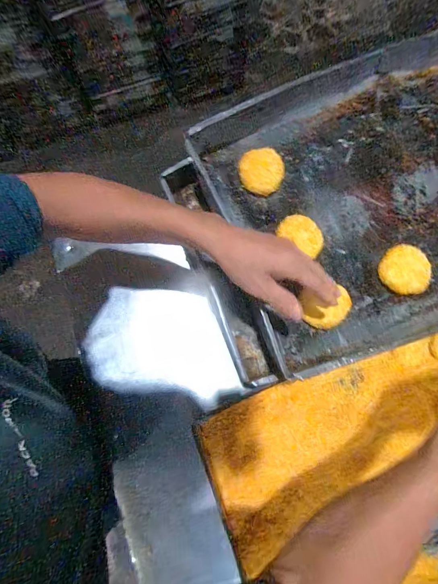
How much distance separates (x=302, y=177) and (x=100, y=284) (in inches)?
15.70

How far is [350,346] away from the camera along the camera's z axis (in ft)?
1.37

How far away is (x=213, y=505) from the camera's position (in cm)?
49.3

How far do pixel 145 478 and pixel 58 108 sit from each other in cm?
55.2

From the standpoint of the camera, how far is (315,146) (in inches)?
18.31

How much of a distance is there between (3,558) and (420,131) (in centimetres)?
82.7

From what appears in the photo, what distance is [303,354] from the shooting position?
0.41 metres

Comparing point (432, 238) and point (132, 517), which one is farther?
point (132, 517)

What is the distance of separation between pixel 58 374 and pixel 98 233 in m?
0.31

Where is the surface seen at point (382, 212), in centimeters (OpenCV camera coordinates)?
(24.4, -11.9, 44.7)

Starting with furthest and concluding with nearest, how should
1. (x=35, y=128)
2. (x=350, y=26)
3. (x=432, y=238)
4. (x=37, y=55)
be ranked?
(x=432, y=238), (x=350, y=26), (x=35, y=128), (x=37, y=55)

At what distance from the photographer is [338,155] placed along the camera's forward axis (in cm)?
46.2

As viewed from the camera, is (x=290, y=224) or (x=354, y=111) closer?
(x=290, y=224)

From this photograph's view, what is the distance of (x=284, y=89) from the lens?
41.0 centimetres

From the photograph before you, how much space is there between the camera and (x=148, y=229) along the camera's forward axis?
324mm

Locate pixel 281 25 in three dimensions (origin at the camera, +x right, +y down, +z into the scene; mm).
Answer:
(67, -285, 321)

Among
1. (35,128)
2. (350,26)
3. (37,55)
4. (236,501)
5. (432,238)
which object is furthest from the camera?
(236,501)

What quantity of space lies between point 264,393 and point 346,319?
191 mm

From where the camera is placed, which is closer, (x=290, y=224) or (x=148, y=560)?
(x=290, y=224)

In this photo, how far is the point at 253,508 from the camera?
0.48 meters

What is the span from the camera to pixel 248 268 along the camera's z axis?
12.16 inches

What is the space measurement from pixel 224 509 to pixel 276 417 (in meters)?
0.17

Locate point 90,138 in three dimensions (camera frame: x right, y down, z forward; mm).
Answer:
(-160, -190, 373)
